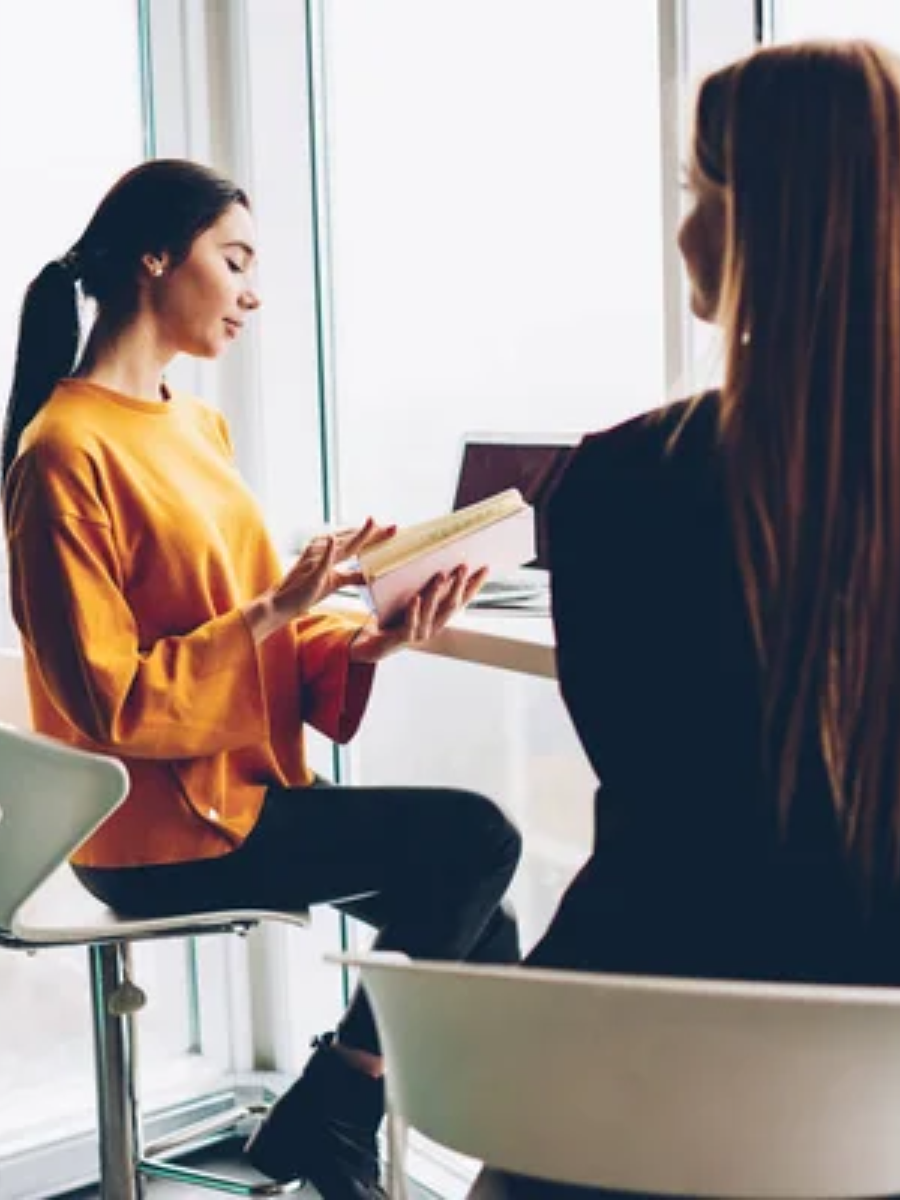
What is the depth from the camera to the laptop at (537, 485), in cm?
223.8
